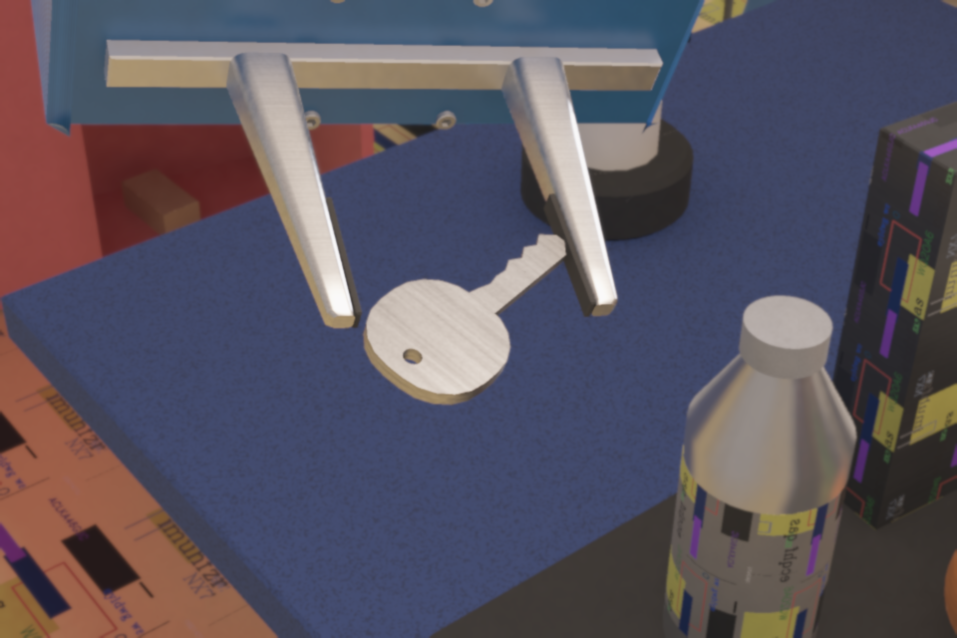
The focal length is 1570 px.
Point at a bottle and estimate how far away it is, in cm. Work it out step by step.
Location: (761, 483)
Opposite edges: (681, 461), (847, 482)
Size in pixels = sqrt((847 - 681)**2 + (482 - 461)**2) = 167 px
Physical size ~ 5.9 cm
Depth = focal length * physical size / size in pixels = 1570 * 5.9 / 167 = 55.5 cm
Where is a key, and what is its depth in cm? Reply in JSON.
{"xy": [453, 329], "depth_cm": 31.2}
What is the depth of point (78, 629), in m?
1.54
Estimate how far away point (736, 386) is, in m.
0.54
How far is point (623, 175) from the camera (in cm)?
83.5
